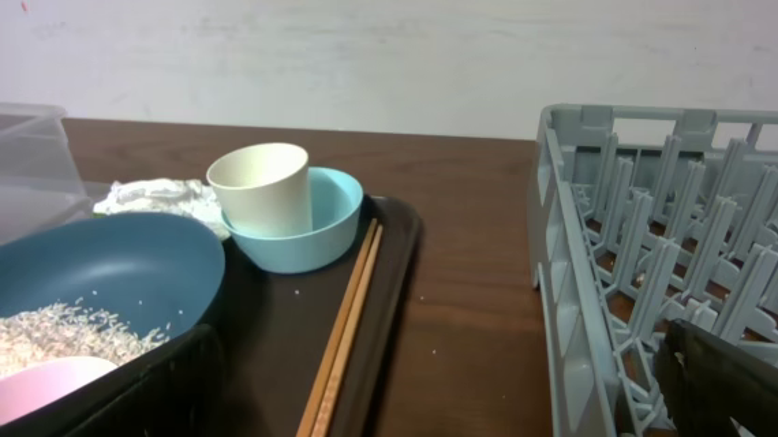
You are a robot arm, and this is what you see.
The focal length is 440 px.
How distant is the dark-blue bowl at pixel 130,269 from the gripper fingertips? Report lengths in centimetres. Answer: Something like 35.1 cm.
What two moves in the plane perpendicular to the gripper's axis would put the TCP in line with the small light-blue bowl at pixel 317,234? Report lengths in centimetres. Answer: Go 9.3 cm to the left and 9.8 cm down.
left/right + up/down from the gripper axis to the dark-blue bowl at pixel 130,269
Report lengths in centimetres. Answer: To center the dark-blue bowl at pixel 130,269 on the tool axis, the gripper moves 24.2 cm to the left and 12.4 cm down.
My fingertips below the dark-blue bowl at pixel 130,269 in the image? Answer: Yes.
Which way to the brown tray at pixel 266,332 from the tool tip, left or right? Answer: The answer is left.
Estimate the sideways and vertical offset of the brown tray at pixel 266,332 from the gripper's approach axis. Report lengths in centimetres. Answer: Aligning the claw with the brown tray at pixel 266,332 in the gripper frame takes 11.9 cm to the left and 14.5 cm down.
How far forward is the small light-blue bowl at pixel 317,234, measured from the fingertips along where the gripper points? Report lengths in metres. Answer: Around 0.234 m forward.
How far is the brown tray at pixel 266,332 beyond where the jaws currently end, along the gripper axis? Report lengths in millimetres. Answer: 174 mm from the fingertips.
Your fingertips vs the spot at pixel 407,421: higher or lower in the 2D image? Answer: The fingertips are higher in the 2D image.
